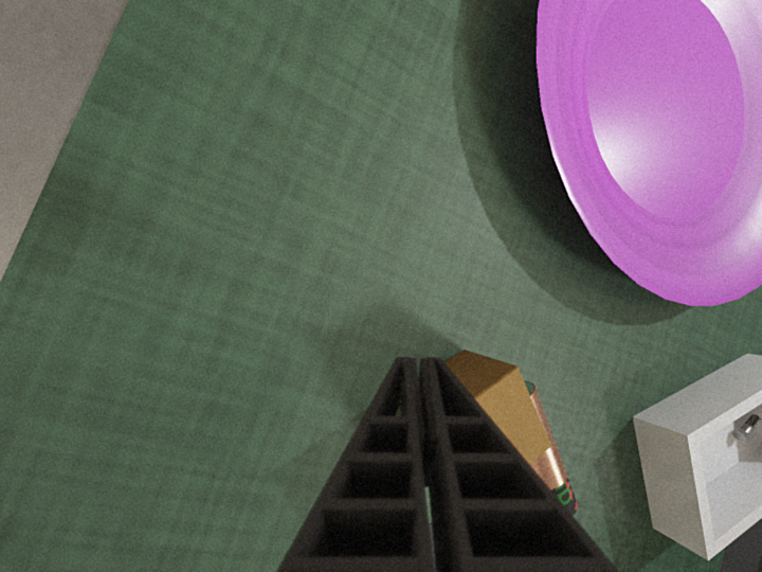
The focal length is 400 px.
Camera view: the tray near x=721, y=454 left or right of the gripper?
right
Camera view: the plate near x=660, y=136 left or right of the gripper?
right
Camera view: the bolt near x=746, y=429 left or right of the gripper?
right
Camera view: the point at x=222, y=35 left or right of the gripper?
left
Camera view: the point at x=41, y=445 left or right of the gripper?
left
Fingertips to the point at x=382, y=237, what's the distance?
roughly 0.084 meters
